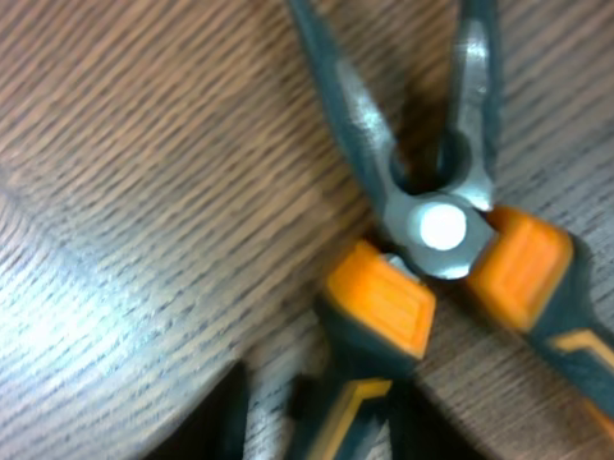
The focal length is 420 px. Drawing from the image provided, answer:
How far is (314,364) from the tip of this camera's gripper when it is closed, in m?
0.004

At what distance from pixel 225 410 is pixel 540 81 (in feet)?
0.281

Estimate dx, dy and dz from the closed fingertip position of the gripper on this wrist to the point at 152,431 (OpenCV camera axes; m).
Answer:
(-0.040, 0.015, 0.007)

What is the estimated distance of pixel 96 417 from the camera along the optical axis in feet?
0.332

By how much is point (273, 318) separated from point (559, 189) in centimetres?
6.8

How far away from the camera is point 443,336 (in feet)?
0.310

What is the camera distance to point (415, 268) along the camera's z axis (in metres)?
0.075

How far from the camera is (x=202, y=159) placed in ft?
0.285

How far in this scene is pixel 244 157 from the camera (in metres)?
0.086

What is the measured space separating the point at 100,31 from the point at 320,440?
9.0 centimetres

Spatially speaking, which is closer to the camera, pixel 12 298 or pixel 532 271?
pixel 532 271

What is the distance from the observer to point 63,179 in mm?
88

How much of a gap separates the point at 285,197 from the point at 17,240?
60mm

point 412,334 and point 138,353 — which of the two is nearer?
point 412,334

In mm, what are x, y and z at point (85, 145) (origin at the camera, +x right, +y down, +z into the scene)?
(-46, -18, 87)

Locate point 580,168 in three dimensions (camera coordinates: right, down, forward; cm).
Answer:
(5.7, -1.3, 8.5)

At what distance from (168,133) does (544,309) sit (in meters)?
0.079

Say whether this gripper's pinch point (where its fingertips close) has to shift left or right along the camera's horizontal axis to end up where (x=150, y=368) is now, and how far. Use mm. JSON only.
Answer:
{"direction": "left", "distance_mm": 39}

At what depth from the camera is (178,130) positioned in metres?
0.086

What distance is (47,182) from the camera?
89mm

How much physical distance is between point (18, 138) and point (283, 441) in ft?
0.296

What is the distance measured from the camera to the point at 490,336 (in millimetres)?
94

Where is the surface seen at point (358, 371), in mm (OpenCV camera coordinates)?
(9, 26, 75)
